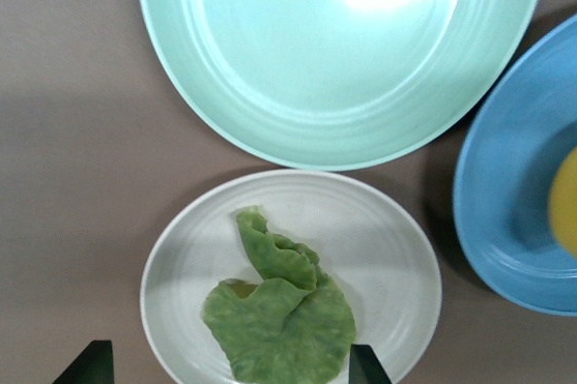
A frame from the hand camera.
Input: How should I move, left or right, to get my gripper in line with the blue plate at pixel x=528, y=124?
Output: right
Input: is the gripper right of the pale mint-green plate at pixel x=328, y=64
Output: no
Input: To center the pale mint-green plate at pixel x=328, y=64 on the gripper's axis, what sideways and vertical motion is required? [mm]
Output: 51 right, then 139 up
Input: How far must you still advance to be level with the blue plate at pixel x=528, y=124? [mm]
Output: 83
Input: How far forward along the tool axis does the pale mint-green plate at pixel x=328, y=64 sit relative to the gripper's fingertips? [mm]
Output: 74
